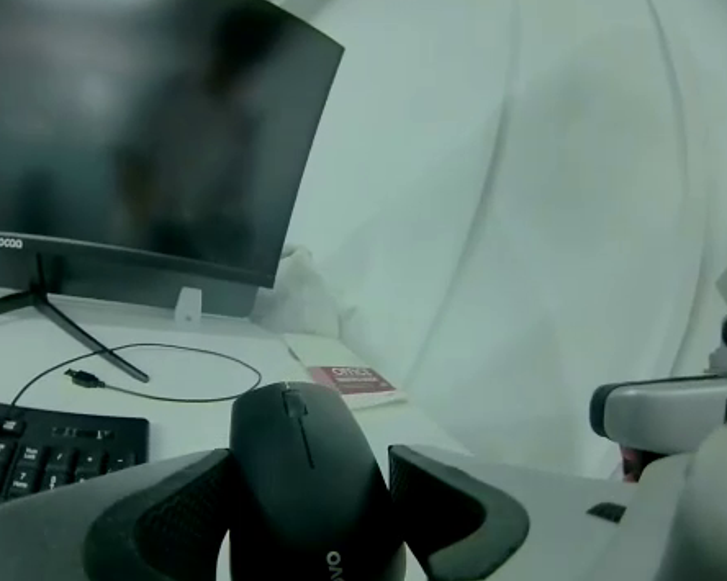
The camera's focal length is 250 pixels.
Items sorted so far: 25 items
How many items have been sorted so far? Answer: 25 items
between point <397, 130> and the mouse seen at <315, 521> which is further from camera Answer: point <397, 130>
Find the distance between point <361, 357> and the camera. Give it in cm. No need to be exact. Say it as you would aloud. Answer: forty-nine centimetres
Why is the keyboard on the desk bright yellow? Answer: It isn't yellow; it's black.
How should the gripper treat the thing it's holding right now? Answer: Keep a gentle but steady grip on its sides so it doesn't slip or get its buttons pressed.
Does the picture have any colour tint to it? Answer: Yes, the whole image has a slightly cool, greenish cast.
